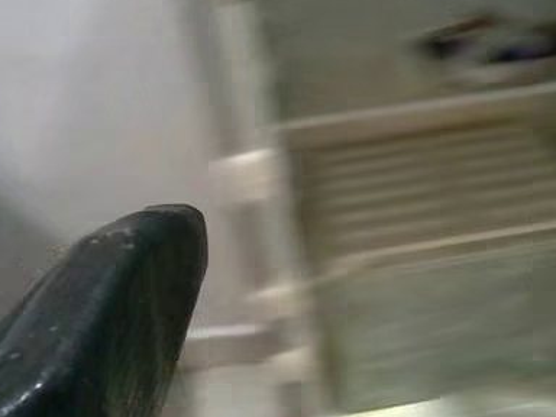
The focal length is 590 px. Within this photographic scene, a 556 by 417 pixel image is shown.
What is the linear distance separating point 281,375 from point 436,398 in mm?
269

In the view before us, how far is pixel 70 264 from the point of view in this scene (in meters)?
0.074

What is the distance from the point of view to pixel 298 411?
23.47 inches

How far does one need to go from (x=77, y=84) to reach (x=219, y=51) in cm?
56.3

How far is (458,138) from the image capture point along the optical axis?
0.783 meters

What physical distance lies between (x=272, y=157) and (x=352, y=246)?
0.198m

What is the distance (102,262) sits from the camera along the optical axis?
7.3cm

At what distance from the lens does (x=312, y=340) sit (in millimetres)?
562

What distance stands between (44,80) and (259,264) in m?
0.571

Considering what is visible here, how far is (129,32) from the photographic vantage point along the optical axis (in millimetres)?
853

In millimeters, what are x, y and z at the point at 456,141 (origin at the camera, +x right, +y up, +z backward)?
(245, 92, -777)

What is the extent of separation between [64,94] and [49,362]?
0.913 meters

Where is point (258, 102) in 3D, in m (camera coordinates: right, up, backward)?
(-0.013, 0.076, -0.420)

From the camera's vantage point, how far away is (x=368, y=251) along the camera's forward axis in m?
0.596

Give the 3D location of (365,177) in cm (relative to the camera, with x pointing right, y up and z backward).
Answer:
(11.3, 4.0, -74.2)

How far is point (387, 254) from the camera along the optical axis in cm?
59.0

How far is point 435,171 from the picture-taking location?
0.726 meters
